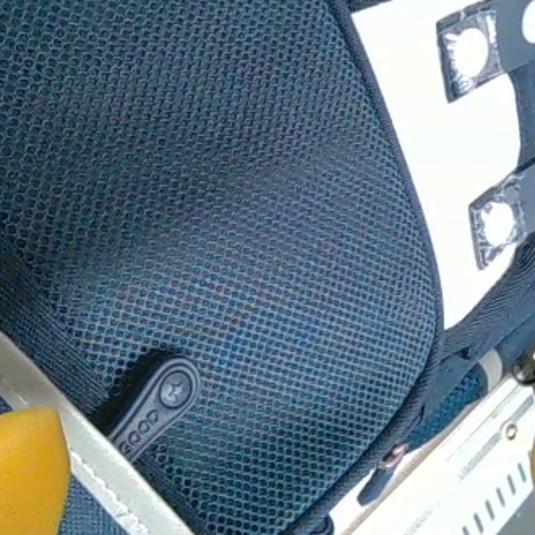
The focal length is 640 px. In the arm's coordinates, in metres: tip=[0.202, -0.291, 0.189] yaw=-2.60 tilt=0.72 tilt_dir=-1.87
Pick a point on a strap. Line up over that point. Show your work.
Strap: at (8, 372)
Spot straight below the gripper: (161, 355)
Offset right in the image: about -0.033 m
Offset up in the image: about 0.005 m, ignoring height (the point only appears below the landing spot because of the viewpoint)
Image right, in the arm's axes = (cos(yaw), sin(yaw)) = (cos(-2.60), sin(-2.60)) = (-0.857, -0.516)
Image up, in the arm's axes = (-sin(yaw), cos(yaw)) = (0.516, -0.857)
Move = offset right * image right + offset up * image up = -0.033 * (-0.857, -0.516) + 0.005 * (0.516, -0.857) = (0.031, 0.013) m
Target = tip + move = (0.202, -0.291) + (0.031, 0.013) = (0.233, -0.278) m
Distance to move = sqrt(0.031^2 + 0.013^2) = 0.034 m
Lined up before moving (within 0.02 m)? 0.034 >= 0.02, so no
